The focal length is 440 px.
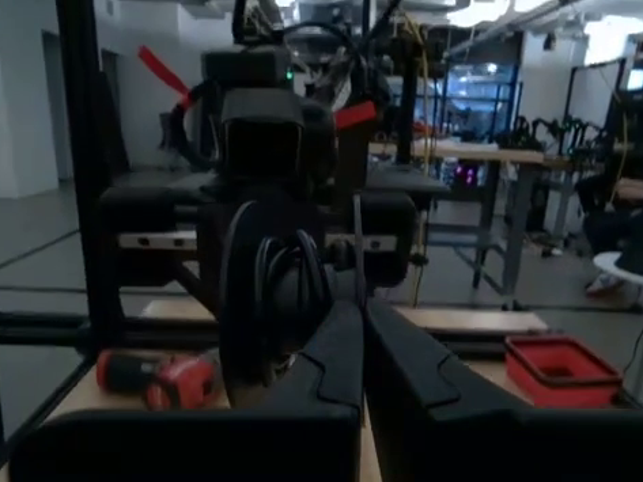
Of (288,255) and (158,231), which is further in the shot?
(158,231)

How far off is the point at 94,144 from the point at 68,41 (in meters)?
0.133

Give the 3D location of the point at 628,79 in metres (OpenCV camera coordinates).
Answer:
(2.983, -1.571, 4.255)

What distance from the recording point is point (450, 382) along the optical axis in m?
0.065

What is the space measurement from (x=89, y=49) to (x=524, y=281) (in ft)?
10.617

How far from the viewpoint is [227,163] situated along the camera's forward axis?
261 mm

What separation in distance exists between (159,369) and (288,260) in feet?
1.501

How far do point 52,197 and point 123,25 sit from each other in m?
2.257

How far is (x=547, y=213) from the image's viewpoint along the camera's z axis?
4.209 metres

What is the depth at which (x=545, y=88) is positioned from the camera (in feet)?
16.105

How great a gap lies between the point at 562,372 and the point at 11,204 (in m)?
5.609

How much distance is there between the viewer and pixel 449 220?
11.280ft

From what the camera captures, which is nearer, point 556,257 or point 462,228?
point 462,228

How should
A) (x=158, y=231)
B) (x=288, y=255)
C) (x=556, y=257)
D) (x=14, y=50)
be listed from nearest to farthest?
(x=288, y=255) → (x=158, y=231) → (x=556, y=257) → (x=14, y=50)

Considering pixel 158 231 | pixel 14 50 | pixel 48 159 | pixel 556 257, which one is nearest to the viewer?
pixel 158 231

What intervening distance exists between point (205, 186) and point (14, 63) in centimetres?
567.1

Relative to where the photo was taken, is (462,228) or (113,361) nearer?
(113,361)

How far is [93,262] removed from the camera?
632 mm

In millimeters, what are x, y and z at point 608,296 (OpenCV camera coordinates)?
(1969, 382, 3011)

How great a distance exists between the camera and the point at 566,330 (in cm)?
249.8

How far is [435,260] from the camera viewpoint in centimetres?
356.8

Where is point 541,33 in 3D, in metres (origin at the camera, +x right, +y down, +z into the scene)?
(2.424, -2.290, 4.831)

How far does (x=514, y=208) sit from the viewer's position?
276.1 centimetres
